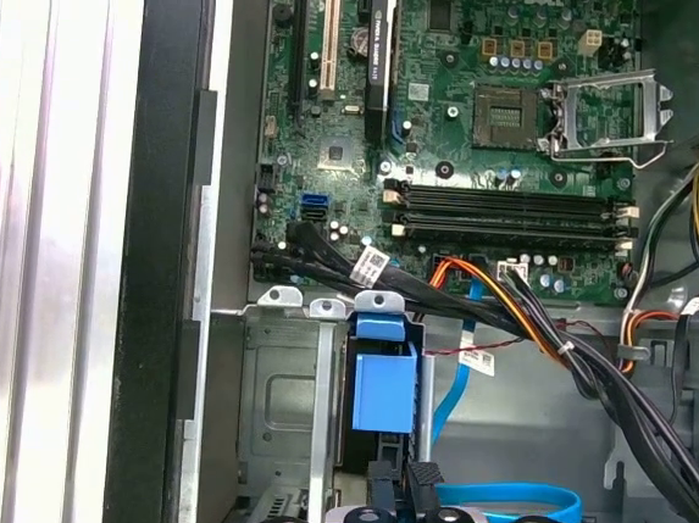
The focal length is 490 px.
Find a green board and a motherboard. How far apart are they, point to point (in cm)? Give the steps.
Green board: pixel (436, 82), depth ≈ 31.6 cm
Motherboard: pixel (422, 121), depth ≈ 31.5 cm
Gap across the image ≈ 2.8 cm
Depth gap = 31.6 − 31.5 = 0.1 cm
Distance = √(gap across the image² + depth gap²) = √(2.8² + 0.1²) = 2.8 cm
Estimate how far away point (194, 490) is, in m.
0.155
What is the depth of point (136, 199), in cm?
15.1
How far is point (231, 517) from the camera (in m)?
0.287
